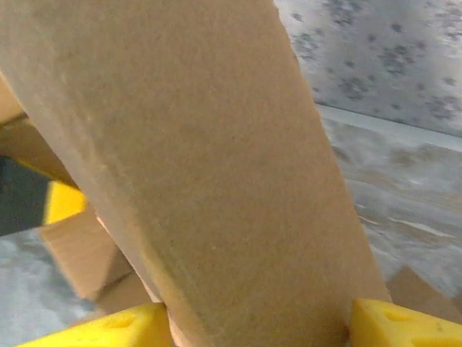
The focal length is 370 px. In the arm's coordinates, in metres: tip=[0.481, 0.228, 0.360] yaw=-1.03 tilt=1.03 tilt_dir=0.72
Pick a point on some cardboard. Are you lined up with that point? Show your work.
Cardboard: pixel (165, 90)
Where the gripper would land, going straight down: (260, 318)
Gap right in the image ≈ -0.004 m
Gap up in the image ≈ 0.034 m
Image right, in the arm's axes = (cos(yaw), sin(yaw)) = (cos(-1.03), sin(-1.03)) = (0.515, -0.857)
Image up, in the arm's axes = (-sin(yaw), cos(yaw)) = (0.857, 0.515)
Move = gap right · image right + gap up · image up = -0.004 · (0.515, -0.857) + 0.034 · (0.857, 0.515) = (0.027, 0.021) m
Goal = tip + move = (0.481, 0.228) + (0.027, 0.021) = (0.508, 0.249) m
Distance to move = √(0.027² + 0.021²) = 0.034 m
Lined up (within 0.02 m)? 0.034 ≥ 0.02, so no
